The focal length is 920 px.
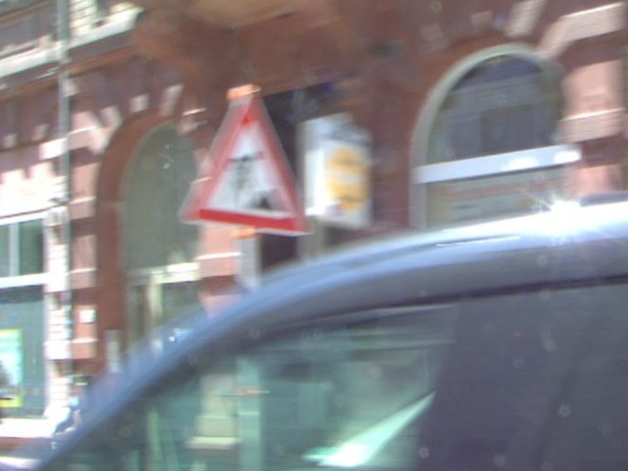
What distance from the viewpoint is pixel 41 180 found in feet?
35.8

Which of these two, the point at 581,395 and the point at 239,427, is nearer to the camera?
the point at 581,395

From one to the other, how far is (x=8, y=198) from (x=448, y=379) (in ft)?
34.2

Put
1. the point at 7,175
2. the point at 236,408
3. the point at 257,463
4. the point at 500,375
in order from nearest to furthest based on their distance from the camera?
the point at 500,375 < the point at 236,408 < the point at 257,463 < the point at 7,175

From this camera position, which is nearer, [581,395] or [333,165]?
[581,395]

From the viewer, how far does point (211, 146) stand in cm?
580

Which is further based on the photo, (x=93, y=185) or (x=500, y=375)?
(x=93, y=185)

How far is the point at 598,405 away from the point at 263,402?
2.24 ft

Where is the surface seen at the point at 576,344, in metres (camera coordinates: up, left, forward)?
(-0.16, -0.40, 1.37)

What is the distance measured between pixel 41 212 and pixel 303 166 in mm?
4271

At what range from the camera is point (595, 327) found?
54.3 inches

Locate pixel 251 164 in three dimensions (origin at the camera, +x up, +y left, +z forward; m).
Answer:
(0.63, 0.57, 9.29)

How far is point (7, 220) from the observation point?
11.2m

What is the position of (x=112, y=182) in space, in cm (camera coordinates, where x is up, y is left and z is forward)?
(52, 213, 1072)

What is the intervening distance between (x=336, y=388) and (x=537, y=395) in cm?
40

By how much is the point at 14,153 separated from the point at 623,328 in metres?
10.7

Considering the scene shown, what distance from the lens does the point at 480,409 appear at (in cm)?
142

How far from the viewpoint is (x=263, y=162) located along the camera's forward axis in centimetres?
936

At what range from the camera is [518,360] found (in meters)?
1.40

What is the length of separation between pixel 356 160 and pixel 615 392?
6.50 meters

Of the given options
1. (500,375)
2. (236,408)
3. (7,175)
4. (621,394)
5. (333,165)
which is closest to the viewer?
(621,394)

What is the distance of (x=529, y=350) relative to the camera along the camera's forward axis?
140 cm

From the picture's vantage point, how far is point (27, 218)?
35.8 ft
